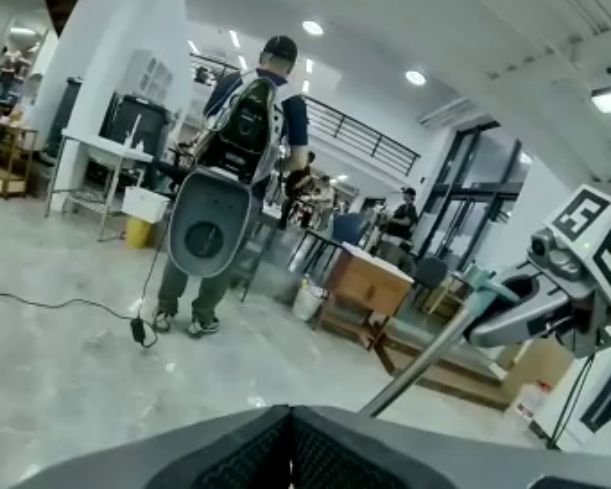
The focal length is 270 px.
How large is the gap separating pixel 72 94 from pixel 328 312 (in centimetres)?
360.4

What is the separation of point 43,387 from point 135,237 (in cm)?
166.1

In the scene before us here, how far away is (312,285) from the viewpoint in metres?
2.39

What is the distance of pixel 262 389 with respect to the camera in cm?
127.5

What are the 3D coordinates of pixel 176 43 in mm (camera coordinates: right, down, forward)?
(-2074, -3426, 3780)

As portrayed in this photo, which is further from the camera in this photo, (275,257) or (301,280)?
(275,257)

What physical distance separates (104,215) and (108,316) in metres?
1.12

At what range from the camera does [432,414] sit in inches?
68.06

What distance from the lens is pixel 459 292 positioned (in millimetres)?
3987

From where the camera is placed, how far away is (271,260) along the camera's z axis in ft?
8.88

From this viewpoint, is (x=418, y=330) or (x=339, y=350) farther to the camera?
(x=418, y=330)

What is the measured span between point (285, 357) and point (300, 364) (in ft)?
0.35

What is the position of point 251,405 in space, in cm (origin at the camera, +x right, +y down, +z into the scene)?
(-24.8, 76.0, 112.8)

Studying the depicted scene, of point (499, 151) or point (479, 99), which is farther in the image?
point (499, 151)

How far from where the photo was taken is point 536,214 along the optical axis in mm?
3462

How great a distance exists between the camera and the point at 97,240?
6.282ft

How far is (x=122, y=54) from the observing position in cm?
205.5
